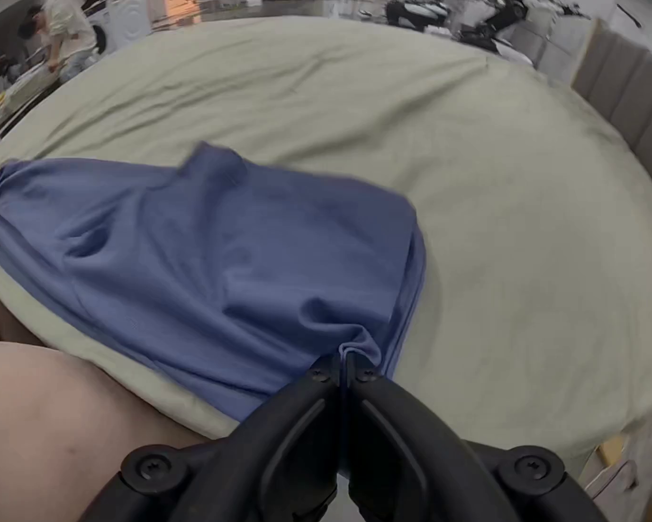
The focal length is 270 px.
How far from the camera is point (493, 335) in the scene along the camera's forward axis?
14.3 cm

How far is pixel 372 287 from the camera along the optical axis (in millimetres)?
140

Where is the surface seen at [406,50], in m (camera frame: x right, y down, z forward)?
(0.177, -0.477, 0.470)

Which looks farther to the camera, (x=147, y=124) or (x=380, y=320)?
(x=147, y=124)

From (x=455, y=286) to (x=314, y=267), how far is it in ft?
0.303

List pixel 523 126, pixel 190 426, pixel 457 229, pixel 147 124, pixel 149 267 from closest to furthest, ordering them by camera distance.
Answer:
pixel 190 426 → pixel 149 267 → pixel 457 229 → pixel 147 124 → pixel 523 126

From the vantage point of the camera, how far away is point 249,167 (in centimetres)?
20.8

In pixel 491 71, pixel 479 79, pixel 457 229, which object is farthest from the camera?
pixel 491 71

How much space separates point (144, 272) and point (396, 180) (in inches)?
7.77

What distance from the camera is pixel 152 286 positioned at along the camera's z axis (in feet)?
0.453

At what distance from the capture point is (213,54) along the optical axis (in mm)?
419

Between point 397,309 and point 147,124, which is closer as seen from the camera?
point 397,309

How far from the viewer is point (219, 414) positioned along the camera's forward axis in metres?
0.116

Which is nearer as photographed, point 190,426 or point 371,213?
point 190,426

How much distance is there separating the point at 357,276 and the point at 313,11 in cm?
523.1

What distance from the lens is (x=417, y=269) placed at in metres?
0.158

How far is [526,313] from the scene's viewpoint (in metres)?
0.150

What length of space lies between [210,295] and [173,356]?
40mm

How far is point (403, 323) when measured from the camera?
13.9cm

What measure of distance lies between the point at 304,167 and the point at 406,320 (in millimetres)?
147

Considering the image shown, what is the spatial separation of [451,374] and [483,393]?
0.024m

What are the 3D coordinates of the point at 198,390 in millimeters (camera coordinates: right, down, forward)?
(-65, 66, 118)

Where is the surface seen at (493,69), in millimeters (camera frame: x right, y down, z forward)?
(426, -492, 486)
